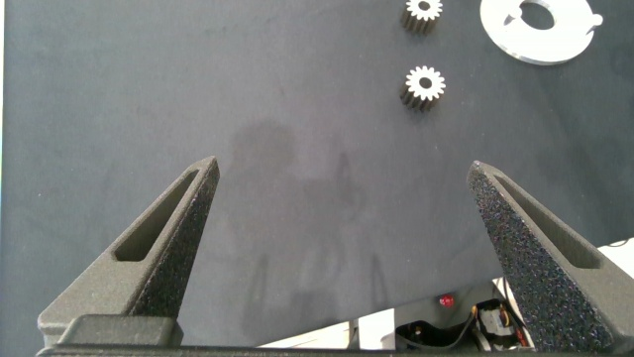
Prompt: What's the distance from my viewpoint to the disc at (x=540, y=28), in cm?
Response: The camera is 40.1 cm from the disc at (x=540, y=28).

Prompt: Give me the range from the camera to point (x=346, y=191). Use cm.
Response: Maybe 33.0 cm.

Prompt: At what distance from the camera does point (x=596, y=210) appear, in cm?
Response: About 33.7 cm.

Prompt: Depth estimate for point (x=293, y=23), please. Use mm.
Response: 386 mm, roughly.

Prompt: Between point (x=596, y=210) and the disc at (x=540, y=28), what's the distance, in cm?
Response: I get 23.3 cm.

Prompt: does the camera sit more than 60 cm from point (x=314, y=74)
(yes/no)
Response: no

